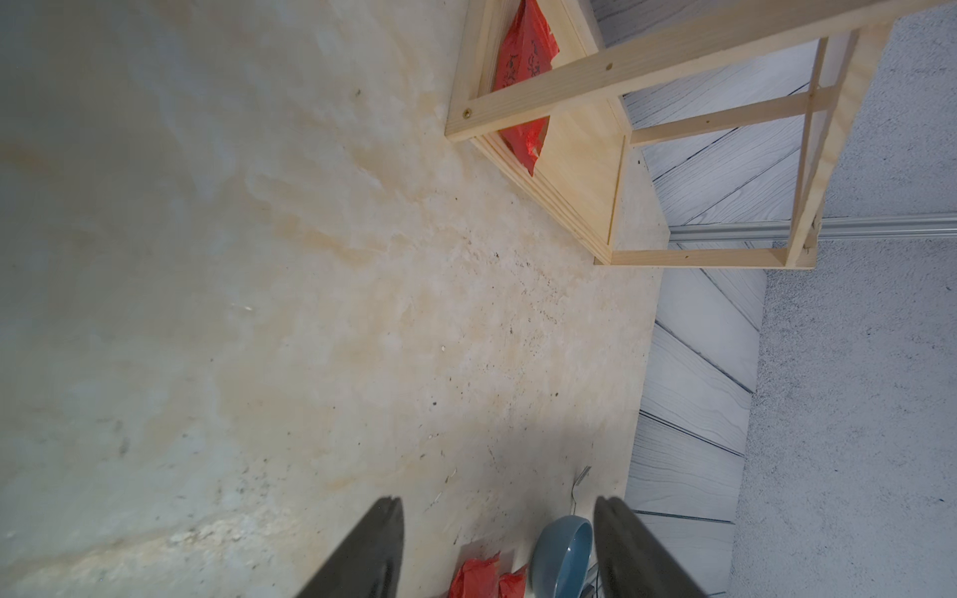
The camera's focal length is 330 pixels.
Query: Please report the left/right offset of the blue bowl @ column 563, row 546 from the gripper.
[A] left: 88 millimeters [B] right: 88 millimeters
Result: B
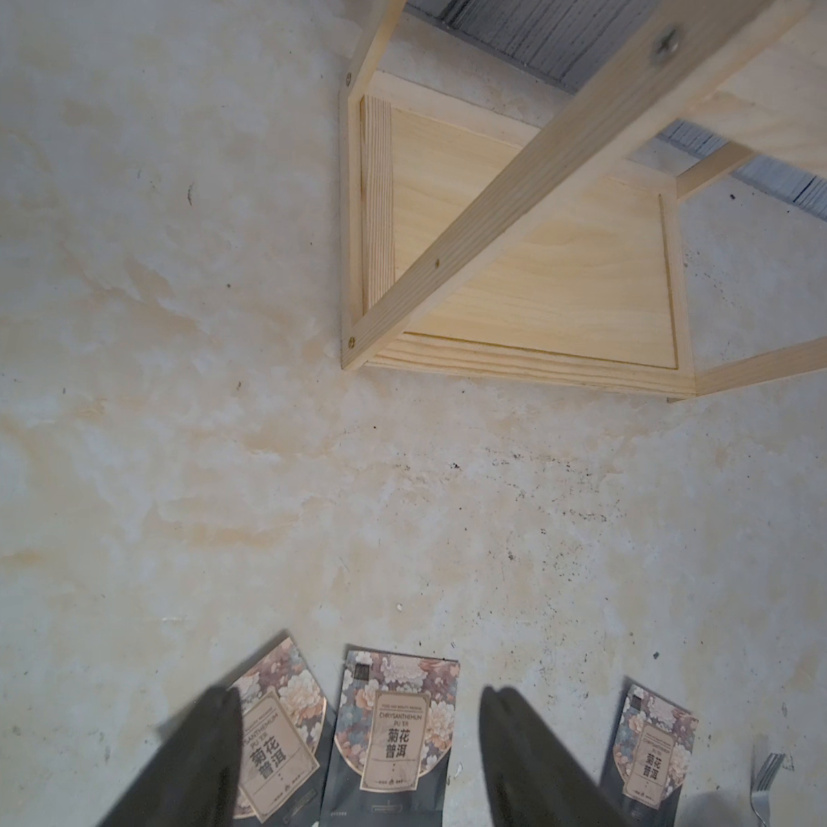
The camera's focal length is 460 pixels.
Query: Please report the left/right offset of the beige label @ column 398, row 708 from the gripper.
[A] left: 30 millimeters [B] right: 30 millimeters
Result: B
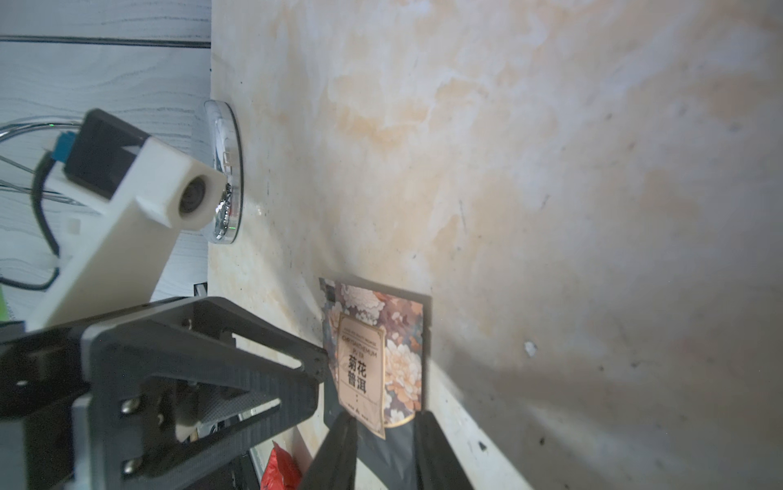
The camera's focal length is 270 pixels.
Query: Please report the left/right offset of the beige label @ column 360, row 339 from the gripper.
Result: left: 15 millimeters
